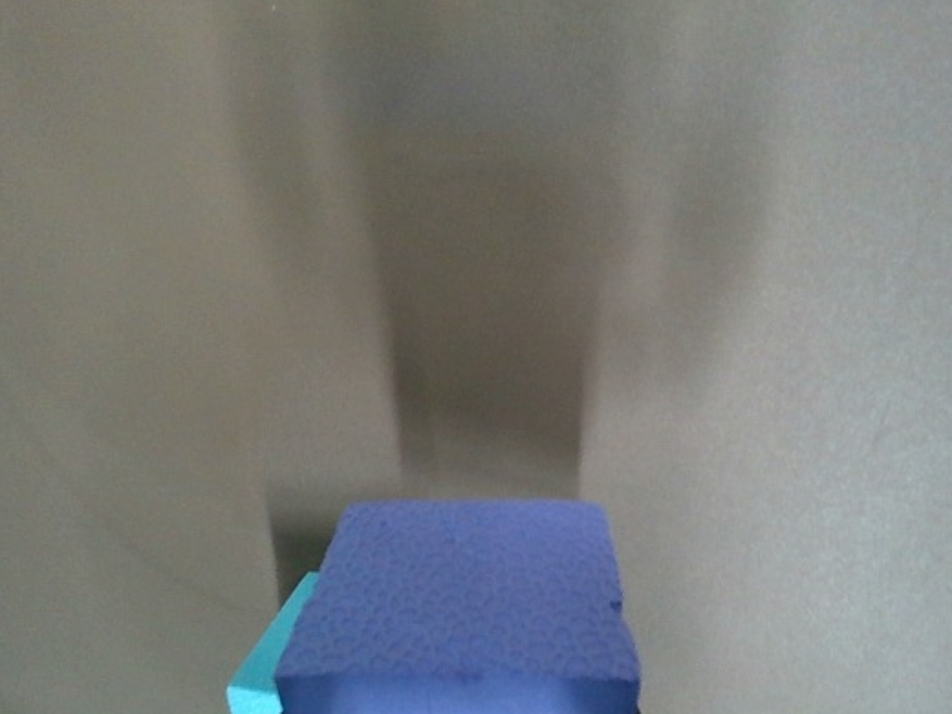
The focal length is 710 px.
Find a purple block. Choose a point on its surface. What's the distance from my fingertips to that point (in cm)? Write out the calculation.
Where the fingertips would meet: at (472, 713), depth ~ 16.4 cm
Purple block: at (460, 674), depth ~ 11.3 cm
Ahead = object depth - fingertip depth = 11.3 - 16.4 = -5.1 cm
Right of the fingertips ~ 0.1 cm
Down from the fingertips ~ -2.6 cm
Straight-line distance = sqrt(ahead**2 + right**2 + down**2) = sqrt((-5.1)**2 + 0.1**2 + (-2.6)**2) = 5.7 cm
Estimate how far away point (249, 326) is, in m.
0.235
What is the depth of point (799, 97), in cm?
16.8
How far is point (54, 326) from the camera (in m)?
0.258
